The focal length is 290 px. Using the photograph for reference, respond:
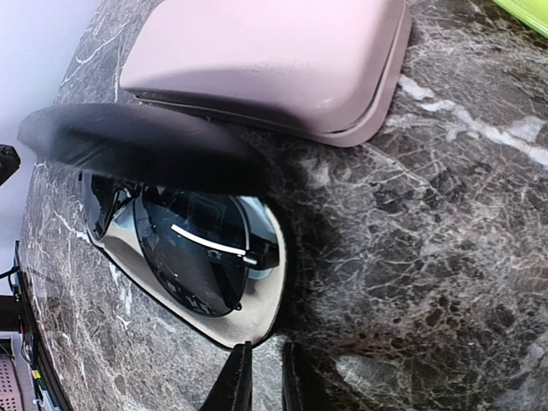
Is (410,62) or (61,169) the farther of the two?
(61,169)

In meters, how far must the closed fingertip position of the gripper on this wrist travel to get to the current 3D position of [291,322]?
0.015

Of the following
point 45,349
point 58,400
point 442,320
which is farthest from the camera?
point 45,349

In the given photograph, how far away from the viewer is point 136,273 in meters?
0.127

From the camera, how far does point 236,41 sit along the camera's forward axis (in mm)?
97

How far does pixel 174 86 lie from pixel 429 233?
0.114m

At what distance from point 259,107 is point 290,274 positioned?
0.178 ft

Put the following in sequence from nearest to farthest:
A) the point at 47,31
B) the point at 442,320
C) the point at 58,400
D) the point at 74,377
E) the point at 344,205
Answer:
the point at 442,320
the point at 344,205
the point at 74,377
the point at 58,400
the point at 47,31

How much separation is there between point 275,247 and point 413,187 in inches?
1.89

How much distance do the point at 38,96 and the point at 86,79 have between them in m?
0.249

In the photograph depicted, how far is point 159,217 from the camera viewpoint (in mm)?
104

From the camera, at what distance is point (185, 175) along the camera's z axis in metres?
0.068

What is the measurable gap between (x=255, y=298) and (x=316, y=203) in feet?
0.129

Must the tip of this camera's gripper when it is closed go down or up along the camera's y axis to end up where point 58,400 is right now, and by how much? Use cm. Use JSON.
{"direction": "down", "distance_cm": 19.0}

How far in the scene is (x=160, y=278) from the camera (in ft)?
0.353

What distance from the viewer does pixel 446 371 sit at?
0.224 ft

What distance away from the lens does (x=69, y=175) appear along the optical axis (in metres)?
0.274

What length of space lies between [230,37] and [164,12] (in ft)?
0.276

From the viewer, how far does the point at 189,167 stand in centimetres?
6.7

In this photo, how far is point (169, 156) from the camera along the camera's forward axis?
0.064m

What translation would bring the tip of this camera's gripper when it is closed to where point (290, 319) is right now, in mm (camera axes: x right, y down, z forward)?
(9, -10, 9)

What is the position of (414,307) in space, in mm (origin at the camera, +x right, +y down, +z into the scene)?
(46, 31, 78)

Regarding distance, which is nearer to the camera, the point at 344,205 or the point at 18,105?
the point at 344,205

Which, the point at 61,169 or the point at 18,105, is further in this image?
the point at 18,105

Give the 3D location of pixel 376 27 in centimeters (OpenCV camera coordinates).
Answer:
(3.1, -5.1, 6.9)

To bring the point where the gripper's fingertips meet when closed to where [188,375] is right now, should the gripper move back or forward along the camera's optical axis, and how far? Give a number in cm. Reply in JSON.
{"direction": "forward", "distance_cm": 3.3}

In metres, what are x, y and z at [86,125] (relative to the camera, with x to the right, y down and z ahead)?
(-0.044, -0.020, 0.062)
